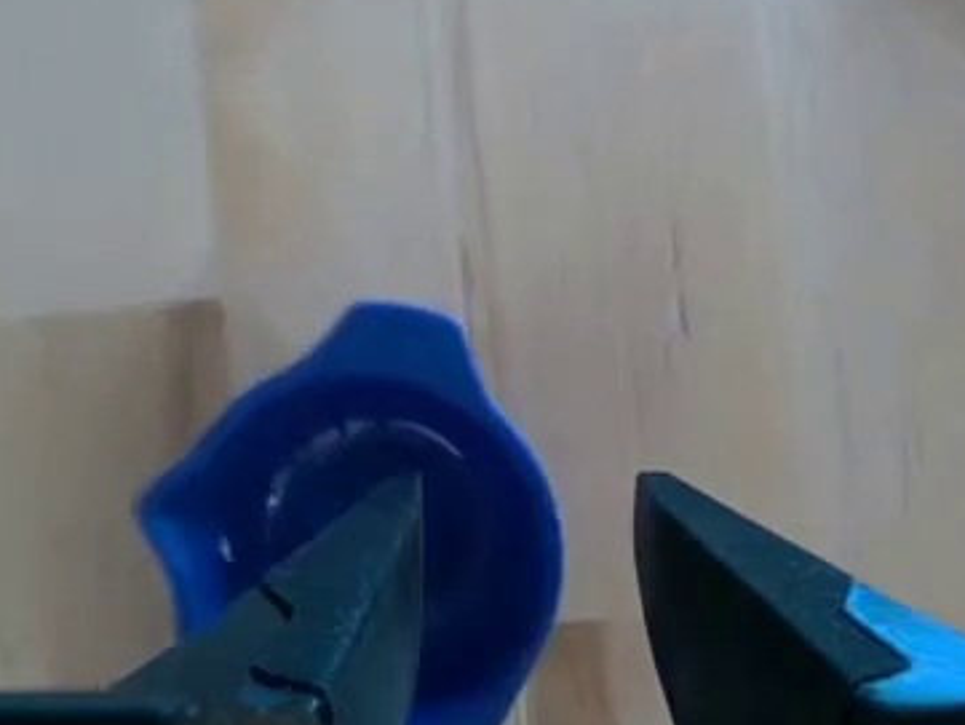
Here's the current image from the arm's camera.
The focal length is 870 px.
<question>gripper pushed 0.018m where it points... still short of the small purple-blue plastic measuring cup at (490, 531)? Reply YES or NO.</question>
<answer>NO</answer>
